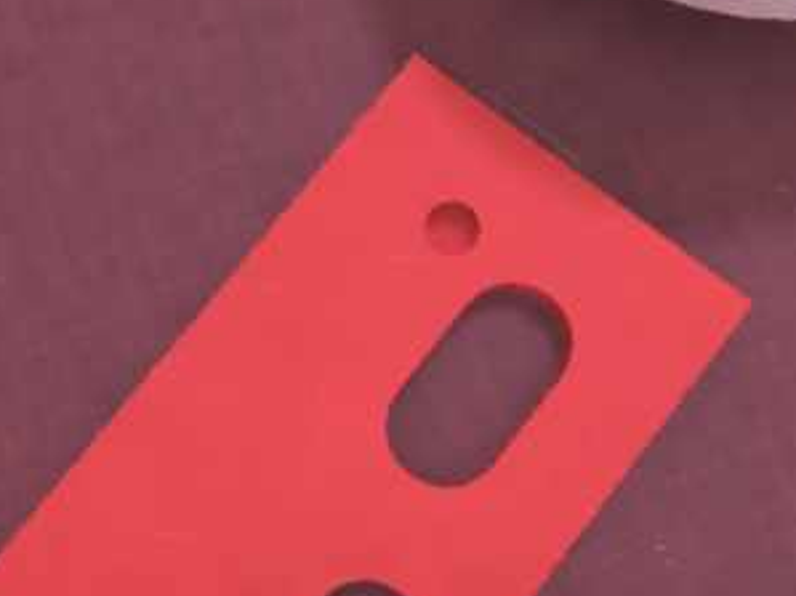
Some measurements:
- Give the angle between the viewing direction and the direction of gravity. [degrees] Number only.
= 12
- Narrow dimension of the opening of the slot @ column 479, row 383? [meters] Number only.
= 0.03
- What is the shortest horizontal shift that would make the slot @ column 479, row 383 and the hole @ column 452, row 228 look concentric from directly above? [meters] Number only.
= 0.04
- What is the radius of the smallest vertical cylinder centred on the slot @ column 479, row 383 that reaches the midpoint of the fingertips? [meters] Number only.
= 0.07
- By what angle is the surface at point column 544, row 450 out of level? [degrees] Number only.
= 0
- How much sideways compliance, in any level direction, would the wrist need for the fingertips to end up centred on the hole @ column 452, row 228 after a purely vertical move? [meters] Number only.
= 0.10
